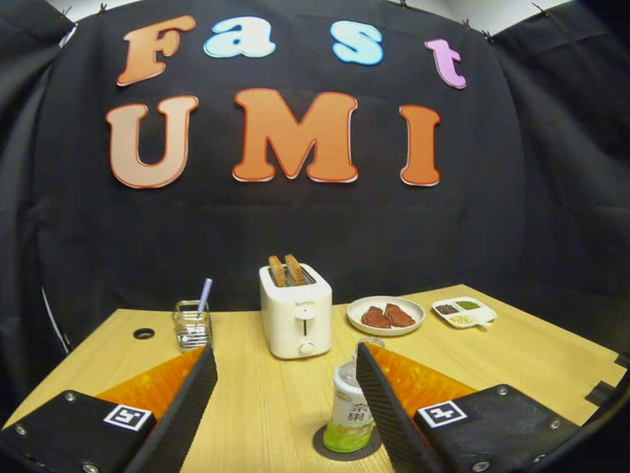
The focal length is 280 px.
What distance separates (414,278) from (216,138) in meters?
0.77

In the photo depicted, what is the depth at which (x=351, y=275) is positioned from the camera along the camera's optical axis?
2.665ft

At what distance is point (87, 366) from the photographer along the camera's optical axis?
33.1 centimetres

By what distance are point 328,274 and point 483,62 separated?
1.31 m

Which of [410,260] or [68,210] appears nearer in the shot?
[68,210]

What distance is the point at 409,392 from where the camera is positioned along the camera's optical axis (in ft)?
0.30

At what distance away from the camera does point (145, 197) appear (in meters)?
0.64

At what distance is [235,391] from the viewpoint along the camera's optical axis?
362 mm

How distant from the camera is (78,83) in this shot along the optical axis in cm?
49.9

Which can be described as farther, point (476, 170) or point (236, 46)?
point (476, 170)

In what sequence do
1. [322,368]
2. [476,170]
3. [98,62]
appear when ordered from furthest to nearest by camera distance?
[476,170] → [98,62] → [322,368]

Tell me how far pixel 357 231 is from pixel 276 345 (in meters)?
0.45

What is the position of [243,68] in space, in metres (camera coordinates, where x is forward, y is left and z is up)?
(0.651, 0.192, 0.556)

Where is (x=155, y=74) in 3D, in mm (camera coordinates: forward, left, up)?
(582, 447, 539)

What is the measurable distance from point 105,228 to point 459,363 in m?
0.92

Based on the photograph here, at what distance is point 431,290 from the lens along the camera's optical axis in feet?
2.95

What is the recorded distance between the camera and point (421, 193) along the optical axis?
847 millimetres

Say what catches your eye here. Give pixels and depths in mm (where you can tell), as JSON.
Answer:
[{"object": "white toaster", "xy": [295, 310], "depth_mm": 443}, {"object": "small white sauce dish", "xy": [464, 310], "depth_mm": 638}, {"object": "wooden table", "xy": [263, 427], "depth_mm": 288}, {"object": "clear glass cup", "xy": [191, 326]}, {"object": "dark round coaster", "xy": [355, 455]}]
